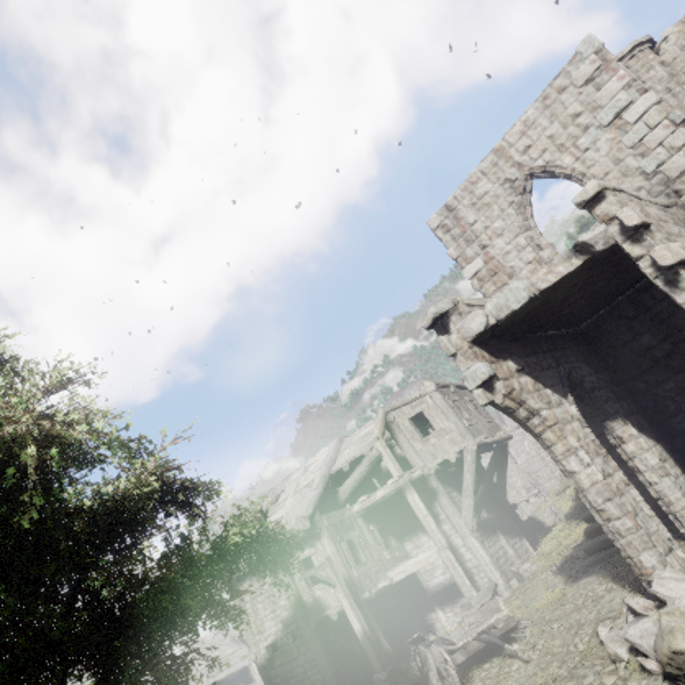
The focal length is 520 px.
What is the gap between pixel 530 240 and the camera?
52.3 feet

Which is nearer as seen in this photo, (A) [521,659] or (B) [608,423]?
(A) [521,659]

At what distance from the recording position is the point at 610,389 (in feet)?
45.0

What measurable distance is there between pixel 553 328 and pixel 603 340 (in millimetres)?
2031

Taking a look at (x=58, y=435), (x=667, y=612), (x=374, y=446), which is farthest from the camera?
(x=374, y=446)

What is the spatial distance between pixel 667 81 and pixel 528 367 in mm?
7787

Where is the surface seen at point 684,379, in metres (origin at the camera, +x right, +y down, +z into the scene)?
(8.08, 1.01, 13.71)

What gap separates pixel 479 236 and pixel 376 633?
504 inches

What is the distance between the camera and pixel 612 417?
12.8 meters

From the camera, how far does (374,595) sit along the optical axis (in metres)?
17.3

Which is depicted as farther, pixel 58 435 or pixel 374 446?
pixel 374 446

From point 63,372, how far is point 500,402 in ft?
26.4

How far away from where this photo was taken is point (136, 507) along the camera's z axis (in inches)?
310

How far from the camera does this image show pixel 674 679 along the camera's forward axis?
674 cm

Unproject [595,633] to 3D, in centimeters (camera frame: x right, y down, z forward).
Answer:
(487, 571, 1030)

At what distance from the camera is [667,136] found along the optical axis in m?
13.8

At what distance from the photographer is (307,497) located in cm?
1837

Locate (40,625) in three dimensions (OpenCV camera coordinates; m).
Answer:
(-3.86, 3.62, 5.91)

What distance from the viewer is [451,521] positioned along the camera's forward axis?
66.1 ft

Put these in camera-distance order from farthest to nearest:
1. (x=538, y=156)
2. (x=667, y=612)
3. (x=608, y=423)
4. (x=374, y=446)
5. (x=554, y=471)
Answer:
(x=554, y=471) > (x=374, y=446) > (x=538, y=156) > (x=608, y=423) > (x=667, y=612)

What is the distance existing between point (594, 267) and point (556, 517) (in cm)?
2355

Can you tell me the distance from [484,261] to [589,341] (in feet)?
12.6

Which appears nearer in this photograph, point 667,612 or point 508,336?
point 667,612
